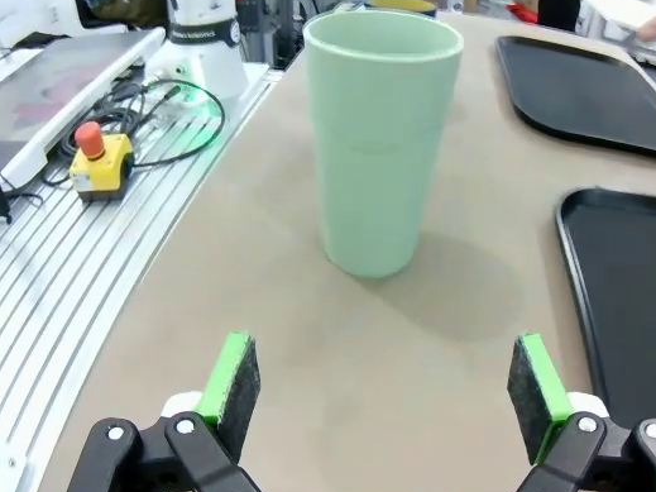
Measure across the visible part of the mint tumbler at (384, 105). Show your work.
Actual size ≈ 17.8 cm
Opposite edges: (384, 10), (384, 277)
Size in the image = 277 − 10 = 267 px
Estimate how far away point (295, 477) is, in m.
0.207
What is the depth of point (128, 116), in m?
0.670
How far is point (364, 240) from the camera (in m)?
0.292
